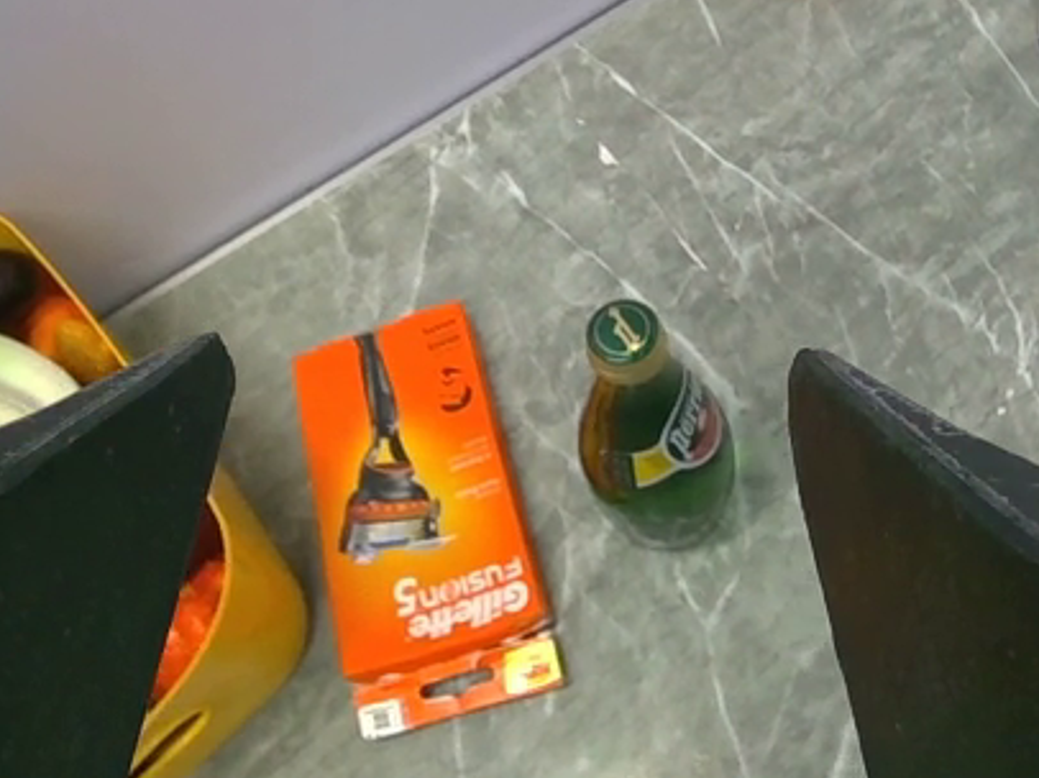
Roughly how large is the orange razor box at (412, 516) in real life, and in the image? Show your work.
Real size ≈ 20.1 cm
Opposite edges: (361, 335), (467, 712)
Size in pixels = √((467 - 361)² + (712 - 335)²) = 392 px
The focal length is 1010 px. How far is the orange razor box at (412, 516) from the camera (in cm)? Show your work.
Distance = focal length · real size / size in pixels = 1010 · 20.1 / 392 = 51.8 cm
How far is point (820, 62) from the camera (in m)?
0.617
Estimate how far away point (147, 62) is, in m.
0.531
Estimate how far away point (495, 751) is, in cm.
45.9
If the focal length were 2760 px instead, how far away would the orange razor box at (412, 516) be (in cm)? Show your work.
Distance = focal length · real size / size in pixels = 2760 · 20.1 / 392 = 141.5 cm
